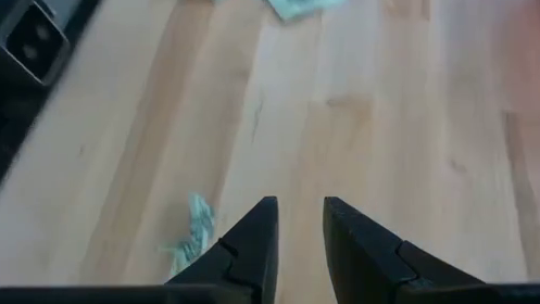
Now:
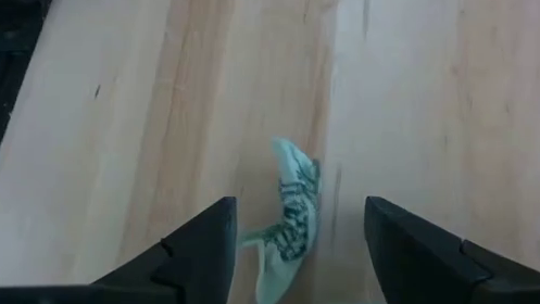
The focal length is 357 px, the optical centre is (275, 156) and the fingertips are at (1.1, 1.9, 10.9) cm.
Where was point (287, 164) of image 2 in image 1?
[195, 207]
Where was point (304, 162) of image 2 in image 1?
[205, 208]
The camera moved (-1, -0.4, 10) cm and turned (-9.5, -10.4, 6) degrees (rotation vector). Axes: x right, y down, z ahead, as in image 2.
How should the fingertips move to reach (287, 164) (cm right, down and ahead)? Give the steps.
In image 1: (195, 207)
Lens distortion: small
Without the rotation = (195, 207) rotated by (9.5, 10.4, -6) degrees = (264, 151)
Parallax in x = 264 − 287 = -23 px
Pixels from centre = 264 − 275 = -11 px
Depth = (focal length × move right − pixels from centre × move ahead) / parallax = (357 × (-1) − (-11) × 10) / (-23) = (-357 − (-110)) / (-23) = -247 / (-23) = 10.7 cm
Right of the camera = (x − centre x) × depth / focal length = (287 − 275) × 10.7 / 357 = 0.4 cm
Down from the camera = (y − centre y) × depth / focal length = (164 − 156) × 10.7 / 357 = 0.2 cm
From the fingertips = (right, down, depth) − fingertips = (0.4, 0.2, 10.7) − (1.1, 1.9, 10.9) = (-0.7, -1.7, -0.2) cm
Between the fingers? maybe
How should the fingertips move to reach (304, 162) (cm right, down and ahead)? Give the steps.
In image 1: (205, 208)
Lens distortion: small
Without the rotation = (205, 208) rotated by (9.5, 10.4, -6) degrees = (274, 151)
Parallax in x = 274 − 304 = -30 px
Pixels from centre = 274 − 275 = -1 px
Depth = (focal length × move right − pixels from centre × move ahead) / parallax = (357 × (-1) − (-1) × 10) / (-30) = (-357 − (-10)) / (-30) = -347 / (-30) = 11.6 cm
Right of the camera = (x − centre x) × depth / focal length = (304 − 275) × 11.6 / 357 = 0.9 cm
Down from the camera = (y − centre y) × depth / focal length = (162 − 156) × 11.6 / 357 = 0.2 cm
From the fingertips = (right, down, depth) − fingertips = (0.9, 0.2, 11.6) − (1.1, 1.9, 10.9) = (-0.2, -1.7, 0.7) cm
Between the fingers? maybe
